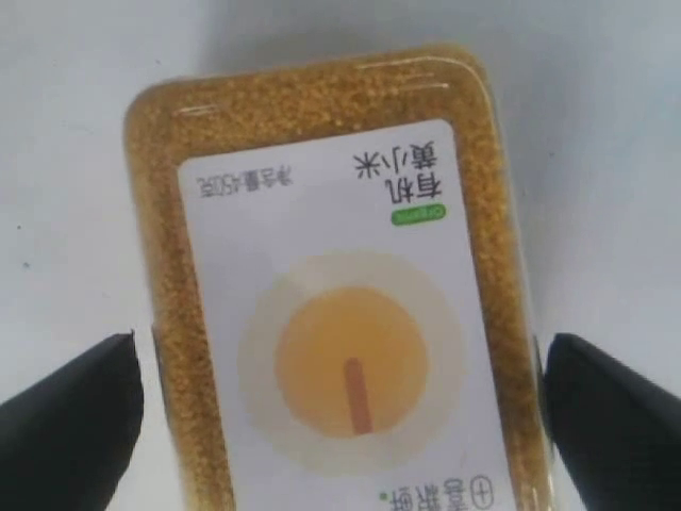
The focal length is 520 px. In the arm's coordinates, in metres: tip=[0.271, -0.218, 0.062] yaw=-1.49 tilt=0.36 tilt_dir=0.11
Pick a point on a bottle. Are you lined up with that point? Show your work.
Bottle: pixel (341, 256)
Going straight down, the gripper lands at: (345, 371)
Error right in the image: about -0.001 m
Error up in the image: about 0.027 m
Image right, in the arm's axes = (cos(yaw), sin(yaw)) = (cos(-1.49), sin(-1.49)) = (0.081, -0.997)
Image up, in the arm's axes = (-sin(yaw), cos(yaw)) = (0.997, 0.081)
Move = error right * image right + error up * image up = -0.001 * (0.081, -0.997) + 0.027 * (0.997, 0.081) = (0.027, 0.003) m
New position = tip + move = (0.271, -0.218) + (0.027, 0.003) = (0.298, -0.215) m
Distance to move = sqrt(0.027^2 + 0.003^2) = 0.027 m
Lined up (within 0.02 m)? 0.027 >= 0.02, so no
